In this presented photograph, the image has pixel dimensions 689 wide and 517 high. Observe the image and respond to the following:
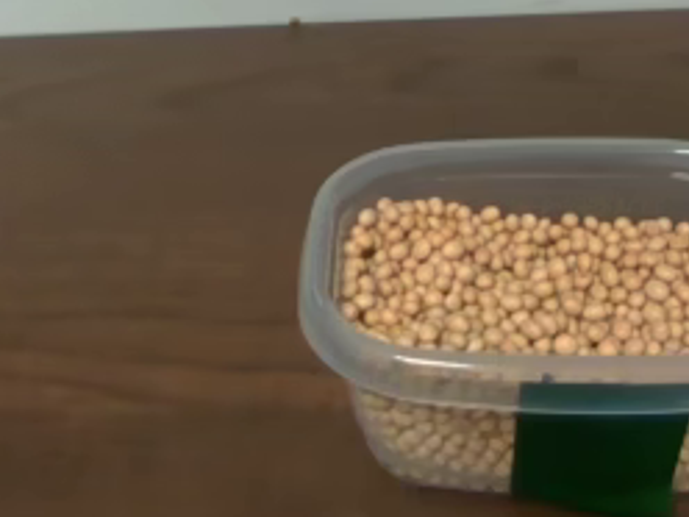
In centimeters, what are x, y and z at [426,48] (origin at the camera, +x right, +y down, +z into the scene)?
(5.2, -13.5, 57.0)

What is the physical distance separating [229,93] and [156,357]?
0.735 feet

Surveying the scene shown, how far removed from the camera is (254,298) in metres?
0.383

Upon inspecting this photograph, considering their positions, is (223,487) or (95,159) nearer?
(223,487)

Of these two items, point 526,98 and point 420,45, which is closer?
point 526,98

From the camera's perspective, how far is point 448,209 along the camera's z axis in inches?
12.90

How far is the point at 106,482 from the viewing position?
31.1cm

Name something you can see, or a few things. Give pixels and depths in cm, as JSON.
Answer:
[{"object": "tub", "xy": [576, 334], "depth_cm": 28.5}]

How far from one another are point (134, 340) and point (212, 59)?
0.261m

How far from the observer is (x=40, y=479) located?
0.313 m

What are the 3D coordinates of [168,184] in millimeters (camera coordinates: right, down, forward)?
(-90, -38, 455)

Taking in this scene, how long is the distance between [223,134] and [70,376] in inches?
7.37

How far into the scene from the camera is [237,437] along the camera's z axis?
324 mm

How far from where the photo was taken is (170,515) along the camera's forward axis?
0.300 meters

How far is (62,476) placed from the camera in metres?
0.314

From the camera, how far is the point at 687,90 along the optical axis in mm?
510

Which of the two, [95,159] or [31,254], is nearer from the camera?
[31,254]

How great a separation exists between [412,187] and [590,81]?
0.239 m
